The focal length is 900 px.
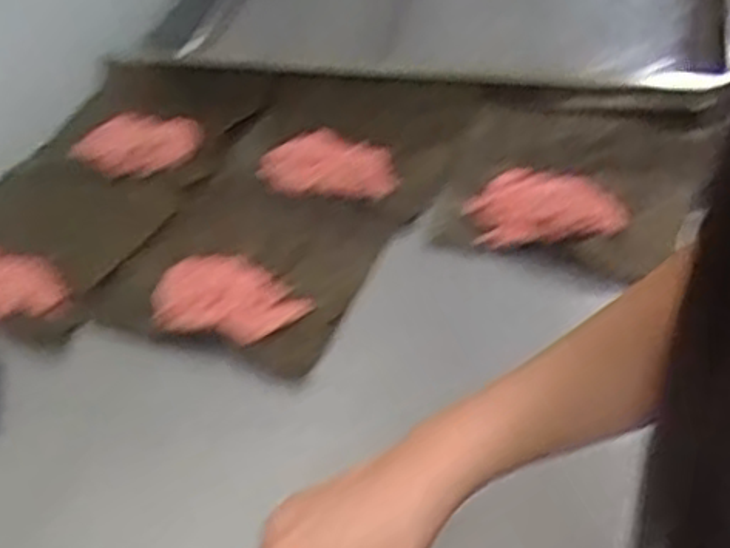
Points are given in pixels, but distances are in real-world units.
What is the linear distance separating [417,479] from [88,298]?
401 mm

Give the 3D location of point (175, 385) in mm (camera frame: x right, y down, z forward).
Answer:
(-138, 81, 646)

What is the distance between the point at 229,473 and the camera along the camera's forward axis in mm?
614

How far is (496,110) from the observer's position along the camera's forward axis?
0.84 m

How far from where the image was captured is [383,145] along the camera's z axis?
0.81 metres

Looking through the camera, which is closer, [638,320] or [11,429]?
[638,320]

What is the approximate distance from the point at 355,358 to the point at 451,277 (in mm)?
104

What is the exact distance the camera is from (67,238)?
770 mm

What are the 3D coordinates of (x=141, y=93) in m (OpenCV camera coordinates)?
(-0.215, -0.174, 0.864)

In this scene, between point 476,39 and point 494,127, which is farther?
point 476,39

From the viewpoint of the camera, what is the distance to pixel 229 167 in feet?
2.68

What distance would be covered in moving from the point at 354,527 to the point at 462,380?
282 mm

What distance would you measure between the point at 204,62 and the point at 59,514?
19.53 inches

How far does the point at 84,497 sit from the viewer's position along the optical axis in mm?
591

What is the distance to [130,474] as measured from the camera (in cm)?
60.5

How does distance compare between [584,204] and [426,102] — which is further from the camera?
[426,102]

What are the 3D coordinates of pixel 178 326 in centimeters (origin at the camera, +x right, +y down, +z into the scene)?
(-14.2, 4.0, 67.7)

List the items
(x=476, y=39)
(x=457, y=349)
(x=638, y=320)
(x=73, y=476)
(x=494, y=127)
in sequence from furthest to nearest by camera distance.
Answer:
1. (x=476, y=39)
2. (x=494, y=127)
3. (x=457, y=349)
4. (x=73, y=476)
5. (x=638, y=320)

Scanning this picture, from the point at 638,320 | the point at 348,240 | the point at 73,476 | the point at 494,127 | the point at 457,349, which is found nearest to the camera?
the point at 638,320

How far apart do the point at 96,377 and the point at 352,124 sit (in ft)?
1.07

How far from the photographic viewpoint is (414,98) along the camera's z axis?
0.85 m

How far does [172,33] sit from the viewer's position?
38.47 inches

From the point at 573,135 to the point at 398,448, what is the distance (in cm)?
46.7
